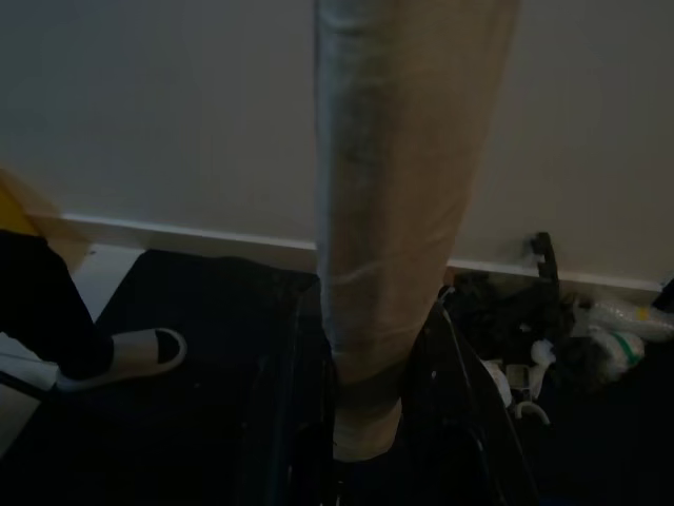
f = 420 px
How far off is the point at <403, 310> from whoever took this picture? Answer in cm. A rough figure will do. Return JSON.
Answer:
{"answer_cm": 6}
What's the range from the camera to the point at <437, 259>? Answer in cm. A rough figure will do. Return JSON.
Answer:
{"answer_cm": 6}
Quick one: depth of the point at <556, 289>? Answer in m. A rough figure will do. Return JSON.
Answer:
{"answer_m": 0.55}
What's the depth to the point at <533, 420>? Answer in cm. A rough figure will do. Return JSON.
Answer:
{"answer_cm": 51}
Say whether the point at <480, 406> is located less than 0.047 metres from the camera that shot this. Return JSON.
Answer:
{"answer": false}
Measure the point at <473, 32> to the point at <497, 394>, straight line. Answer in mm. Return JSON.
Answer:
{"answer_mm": 52}
